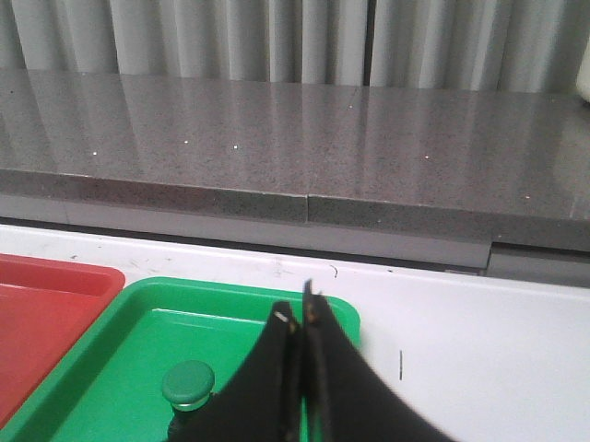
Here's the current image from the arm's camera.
> Tell me: the red tray or the green cap, which is nearer the camera?
green cap
> How wide is the green cap from the gripper's point of view (cm)? Just the number.
3.6
